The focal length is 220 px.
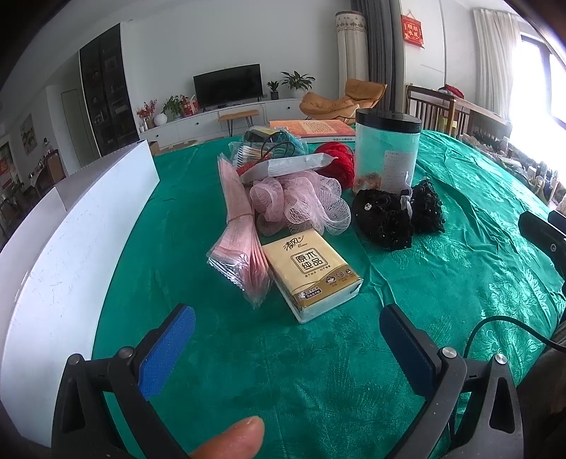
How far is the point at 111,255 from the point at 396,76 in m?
2.90

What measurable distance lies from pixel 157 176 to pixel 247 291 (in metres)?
0.38

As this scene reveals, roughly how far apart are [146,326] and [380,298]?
0.21 m

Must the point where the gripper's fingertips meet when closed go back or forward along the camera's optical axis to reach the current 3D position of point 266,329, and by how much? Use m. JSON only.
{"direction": "forward", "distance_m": 0.027}

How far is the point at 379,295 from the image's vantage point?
0.17 m

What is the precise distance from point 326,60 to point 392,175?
3088 mm

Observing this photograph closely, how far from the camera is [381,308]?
16.1 centimetres

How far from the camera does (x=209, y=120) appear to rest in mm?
2375

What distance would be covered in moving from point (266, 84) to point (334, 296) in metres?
3.06

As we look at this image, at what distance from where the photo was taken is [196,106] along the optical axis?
7.615 ft

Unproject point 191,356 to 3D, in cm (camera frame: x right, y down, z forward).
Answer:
(-7.3, 8.8, 14.0)

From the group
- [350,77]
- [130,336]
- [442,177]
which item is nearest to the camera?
[130,336]

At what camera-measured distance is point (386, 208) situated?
0.22 m

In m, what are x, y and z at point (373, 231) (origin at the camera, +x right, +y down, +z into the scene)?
(0.089, -0.011, 0.212)

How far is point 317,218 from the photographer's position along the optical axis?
198mm

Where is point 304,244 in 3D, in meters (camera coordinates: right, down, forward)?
(0.016, 0.002, 0.188)

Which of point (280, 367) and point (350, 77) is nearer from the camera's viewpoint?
point (280, 367)

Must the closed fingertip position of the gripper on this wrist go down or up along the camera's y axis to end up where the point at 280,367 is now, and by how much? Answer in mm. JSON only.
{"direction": "down", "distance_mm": 52}

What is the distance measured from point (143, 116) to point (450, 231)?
3.44 metres

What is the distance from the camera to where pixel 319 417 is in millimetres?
104

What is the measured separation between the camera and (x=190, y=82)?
2.11 m

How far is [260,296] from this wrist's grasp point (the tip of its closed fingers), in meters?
0.04

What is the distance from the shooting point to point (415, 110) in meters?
1.82

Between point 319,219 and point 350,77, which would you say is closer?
point 319,219

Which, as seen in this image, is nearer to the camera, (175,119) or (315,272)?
(315,272)

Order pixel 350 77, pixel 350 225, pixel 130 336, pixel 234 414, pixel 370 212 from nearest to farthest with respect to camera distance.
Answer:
pixel 234 414 < pixel 130 336 < pixel 370 212 < pixel 350 225 < pixel 350 77

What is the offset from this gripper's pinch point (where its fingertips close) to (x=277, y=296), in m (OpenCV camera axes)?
(-0.007, 0.010, 0.049)
